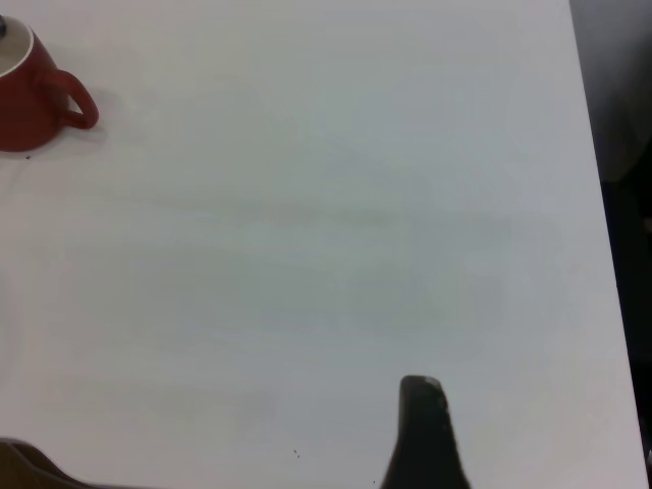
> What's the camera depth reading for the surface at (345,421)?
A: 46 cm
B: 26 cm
A
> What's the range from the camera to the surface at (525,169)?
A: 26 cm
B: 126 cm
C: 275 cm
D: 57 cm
D
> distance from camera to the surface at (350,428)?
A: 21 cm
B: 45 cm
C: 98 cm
B
